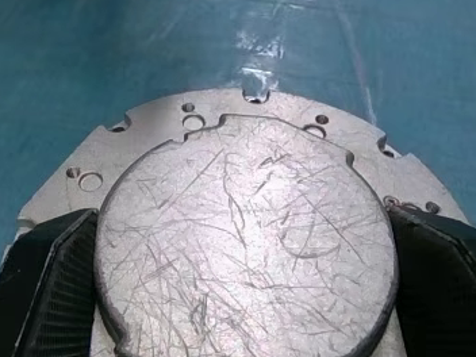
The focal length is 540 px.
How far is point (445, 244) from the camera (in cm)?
8.0
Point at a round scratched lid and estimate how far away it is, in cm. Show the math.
Position in the image: (246, 248)
Edge pixels: (104, 321), (384, 211)
Apparent size = √((384 - 104)² + (321 - 211)²) = 301 px
True size ≈ 5.1 cm
Depth = focal length · true size / apparent size = 540 · 5.1 / 301 = 9.1 cm
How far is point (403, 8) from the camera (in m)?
0.217
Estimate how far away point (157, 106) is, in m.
0.124
